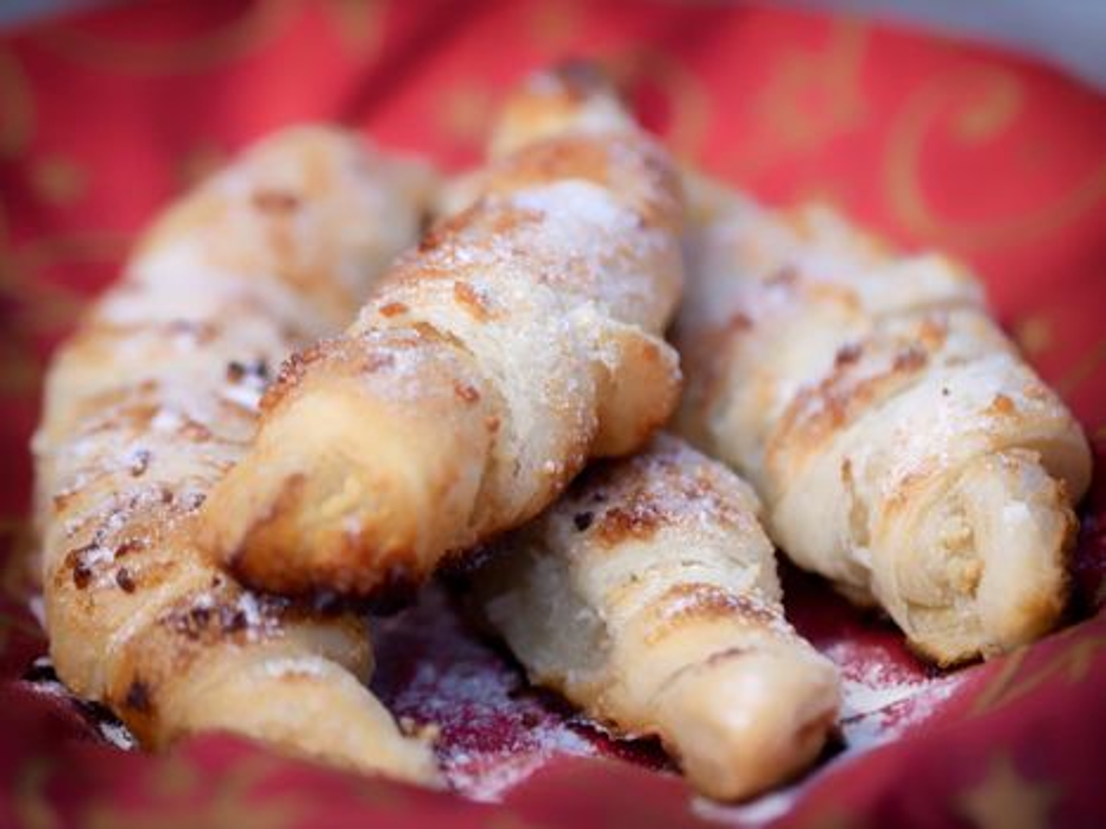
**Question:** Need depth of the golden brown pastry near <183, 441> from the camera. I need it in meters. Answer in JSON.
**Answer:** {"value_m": 0.322}

